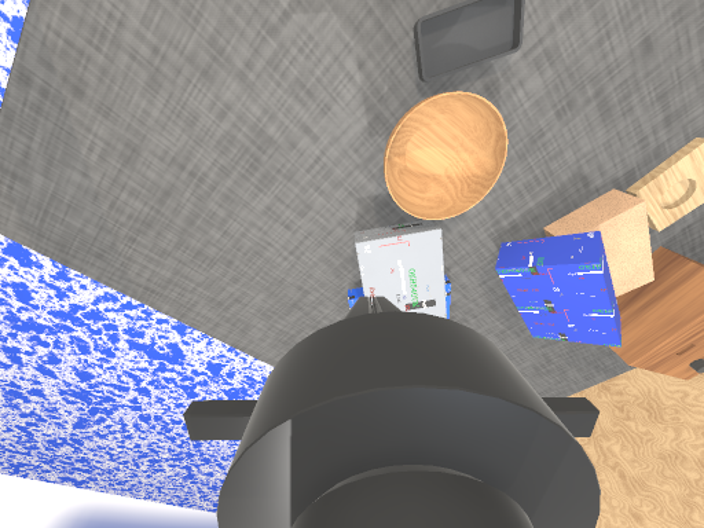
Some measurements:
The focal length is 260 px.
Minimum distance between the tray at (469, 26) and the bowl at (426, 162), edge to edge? about 13 millimetres
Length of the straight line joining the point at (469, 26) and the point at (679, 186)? about 241 millimetres
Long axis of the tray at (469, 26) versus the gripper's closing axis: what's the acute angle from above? about 15°
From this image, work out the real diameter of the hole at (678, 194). about 28 millimetres
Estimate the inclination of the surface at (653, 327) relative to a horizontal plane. about 90°
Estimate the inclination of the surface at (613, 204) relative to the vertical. about 0°
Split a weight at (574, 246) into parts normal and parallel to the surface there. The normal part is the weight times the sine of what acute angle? about 0°
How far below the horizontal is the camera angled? about 56°
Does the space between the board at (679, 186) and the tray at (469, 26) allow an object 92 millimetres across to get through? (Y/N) Y
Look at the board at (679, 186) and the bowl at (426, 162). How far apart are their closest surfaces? about 149 millimetres
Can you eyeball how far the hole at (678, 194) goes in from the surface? about 6 millimetres
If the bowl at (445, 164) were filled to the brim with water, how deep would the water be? about 36 millimetres
